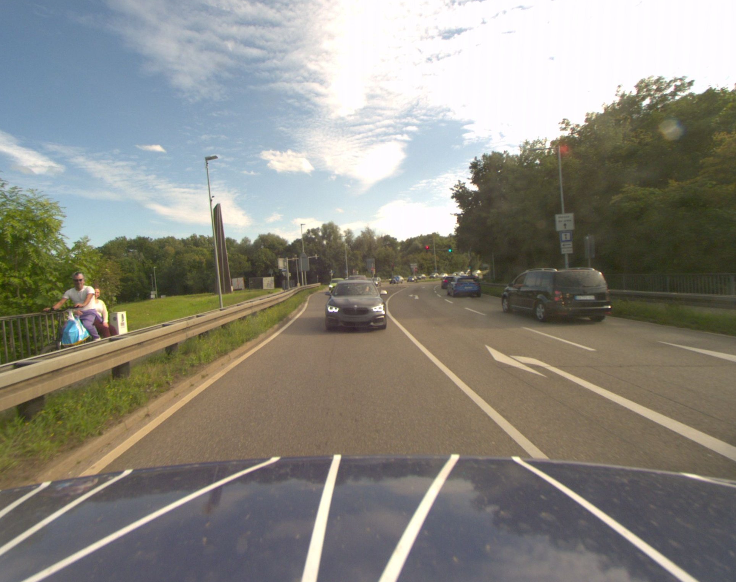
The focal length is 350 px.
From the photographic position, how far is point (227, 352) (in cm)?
652

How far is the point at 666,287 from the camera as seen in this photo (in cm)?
1583

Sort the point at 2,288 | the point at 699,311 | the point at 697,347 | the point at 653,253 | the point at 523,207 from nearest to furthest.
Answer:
the point at 2,288
the point at 697,347
the point at 699,311
the point at 653,253
the point at 523,207

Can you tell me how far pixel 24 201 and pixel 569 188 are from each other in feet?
81.0

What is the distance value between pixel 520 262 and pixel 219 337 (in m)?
33.1

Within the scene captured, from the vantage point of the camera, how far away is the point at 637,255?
2269 centimetres

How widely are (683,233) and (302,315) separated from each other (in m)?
15.0

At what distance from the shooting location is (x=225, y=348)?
22.4 feet

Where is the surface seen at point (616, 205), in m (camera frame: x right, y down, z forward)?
(12.48, -4.35, 18.69)

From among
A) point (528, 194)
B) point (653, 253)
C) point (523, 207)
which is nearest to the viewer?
point (653, 253)

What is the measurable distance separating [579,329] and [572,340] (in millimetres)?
1841

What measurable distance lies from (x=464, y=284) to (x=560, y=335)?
13471 mm

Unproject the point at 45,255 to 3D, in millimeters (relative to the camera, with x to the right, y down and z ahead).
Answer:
(-6395, -690, 6345)

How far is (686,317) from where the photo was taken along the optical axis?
10.2 m

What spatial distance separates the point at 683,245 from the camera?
14.4 metres

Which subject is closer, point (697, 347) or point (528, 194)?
point (697, 347)

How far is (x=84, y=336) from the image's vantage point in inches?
222

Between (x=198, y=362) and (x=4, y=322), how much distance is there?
3.94m

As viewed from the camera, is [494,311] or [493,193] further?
[493,193]

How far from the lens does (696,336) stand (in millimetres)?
9037

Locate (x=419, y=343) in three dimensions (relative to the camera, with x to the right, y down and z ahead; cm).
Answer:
(121, 127, 863)

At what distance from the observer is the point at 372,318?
10.5 metres
